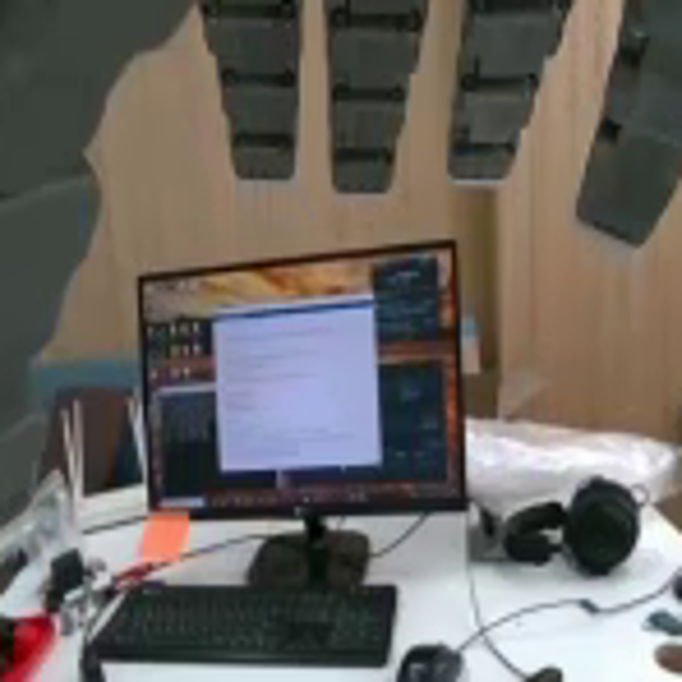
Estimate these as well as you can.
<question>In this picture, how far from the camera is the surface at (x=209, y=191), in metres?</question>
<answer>2.646 metres</answer>
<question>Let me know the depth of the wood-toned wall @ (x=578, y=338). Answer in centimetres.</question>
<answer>244.1 centimetres</answer>
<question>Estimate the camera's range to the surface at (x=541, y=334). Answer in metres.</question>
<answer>2.440 metres</answer>
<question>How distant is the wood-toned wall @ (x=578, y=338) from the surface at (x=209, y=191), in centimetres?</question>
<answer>154.2 centimetres</answer>
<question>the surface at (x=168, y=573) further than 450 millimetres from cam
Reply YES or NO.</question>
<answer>YES</answer>
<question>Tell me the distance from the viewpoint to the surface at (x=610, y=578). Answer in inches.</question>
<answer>36.9 inches</answer>
